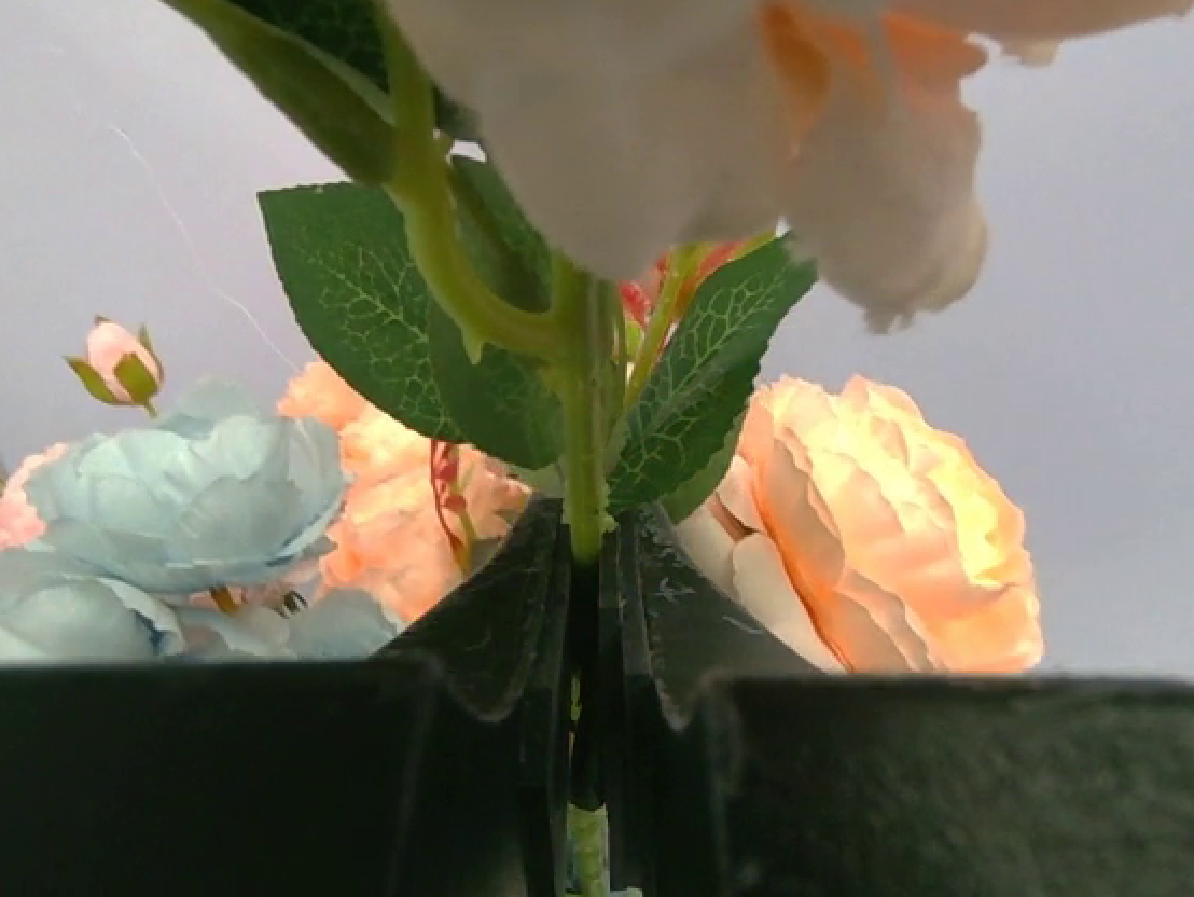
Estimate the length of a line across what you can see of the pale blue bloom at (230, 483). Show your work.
True size ≈ 5.9 cm
Opposite edges: (35, 510), (340, 468)
Size in the image = √((340 − 35)² + (510 − 468)²) = 308 px
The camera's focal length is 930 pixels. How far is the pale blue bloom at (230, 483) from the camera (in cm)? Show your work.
Distance from the camera = focal length × true size / size in the image = 930 × 5.9 / 308 = 17.8 cm
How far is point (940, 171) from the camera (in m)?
0.07
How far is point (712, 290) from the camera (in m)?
0.12
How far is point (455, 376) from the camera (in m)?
0.11
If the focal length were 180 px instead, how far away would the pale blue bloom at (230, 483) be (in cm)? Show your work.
Distance from the camera = focal length × true size / size in the image = 180 × 5.9 / 308 = 3.4 cm
